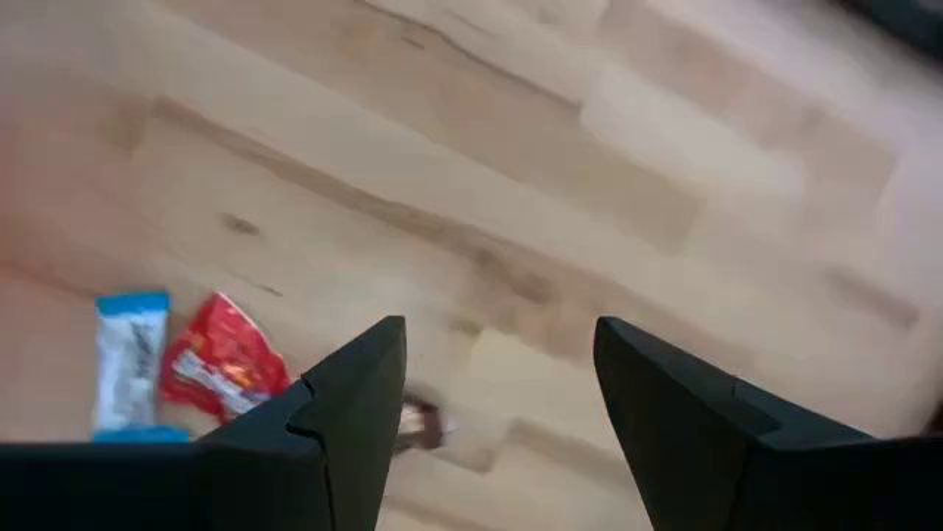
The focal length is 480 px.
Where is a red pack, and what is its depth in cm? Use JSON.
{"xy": [224, 375], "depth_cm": 26.3}
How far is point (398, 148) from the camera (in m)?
0.279
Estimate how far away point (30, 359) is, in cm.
27.1
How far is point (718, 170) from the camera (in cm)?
29.9
